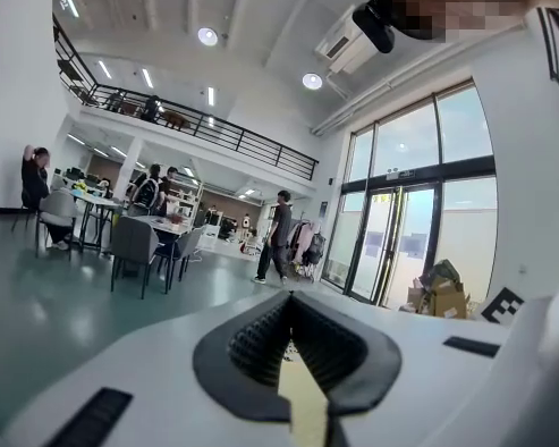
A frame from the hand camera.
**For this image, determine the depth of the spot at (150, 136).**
344.3 cm.

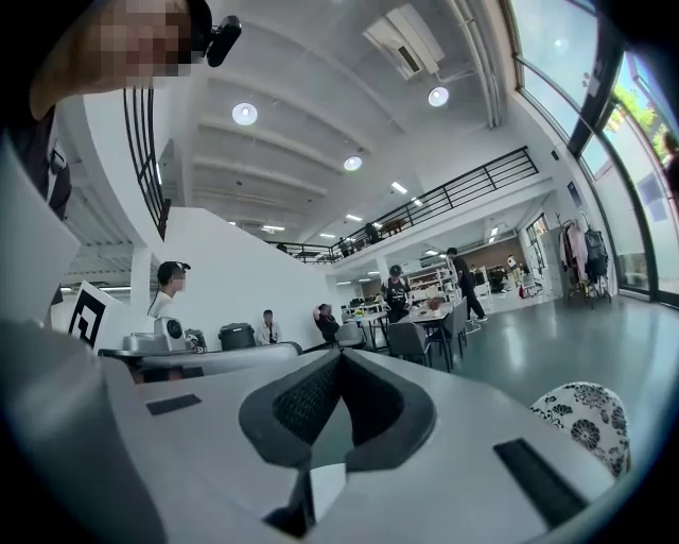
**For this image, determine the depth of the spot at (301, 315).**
374.5 cm.

